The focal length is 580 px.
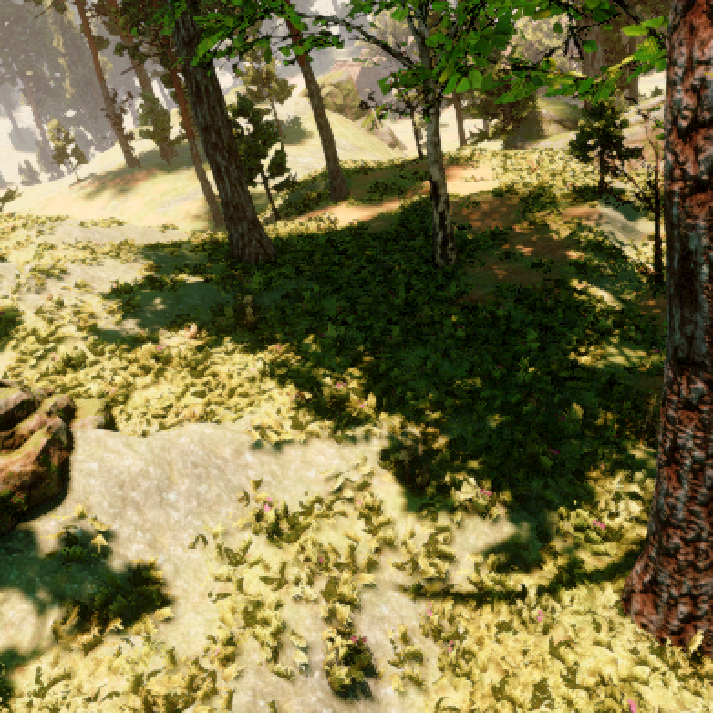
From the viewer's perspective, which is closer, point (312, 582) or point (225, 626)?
point (225, 626)

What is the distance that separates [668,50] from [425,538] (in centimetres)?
671

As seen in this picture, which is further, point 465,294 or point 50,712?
point 465,294

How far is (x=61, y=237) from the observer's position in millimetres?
16856

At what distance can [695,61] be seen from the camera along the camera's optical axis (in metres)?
4.32

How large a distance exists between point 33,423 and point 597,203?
58.1 ft

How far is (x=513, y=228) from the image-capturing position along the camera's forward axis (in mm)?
17997

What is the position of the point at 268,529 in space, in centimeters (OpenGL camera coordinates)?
(-133, -252, -864)

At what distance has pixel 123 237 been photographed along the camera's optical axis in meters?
18.6

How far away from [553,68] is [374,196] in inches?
653

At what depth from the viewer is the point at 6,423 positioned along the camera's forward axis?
733 cm

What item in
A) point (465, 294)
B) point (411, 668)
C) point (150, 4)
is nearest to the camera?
point (411, 668)

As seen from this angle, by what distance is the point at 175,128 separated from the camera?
6185cm

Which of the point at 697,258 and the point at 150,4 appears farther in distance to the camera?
the point at 150,4

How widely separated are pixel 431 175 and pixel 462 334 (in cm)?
470

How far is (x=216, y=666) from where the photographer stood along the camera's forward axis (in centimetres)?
671

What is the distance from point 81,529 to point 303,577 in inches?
119

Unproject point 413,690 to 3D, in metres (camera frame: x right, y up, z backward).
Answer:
(0.64, -4.12, -7.70)

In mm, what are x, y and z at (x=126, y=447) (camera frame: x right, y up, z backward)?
(-3455, -1355, -8428)

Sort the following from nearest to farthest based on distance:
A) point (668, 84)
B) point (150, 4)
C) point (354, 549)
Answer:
point (668, 84), point (354, 549), point (150, 4)

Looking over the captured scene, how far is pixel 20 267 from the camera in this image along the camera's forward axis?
43.9 ft

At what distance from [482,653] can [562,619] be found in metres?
1.15

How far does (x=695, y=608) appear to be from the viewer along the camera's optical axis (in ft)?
23.9
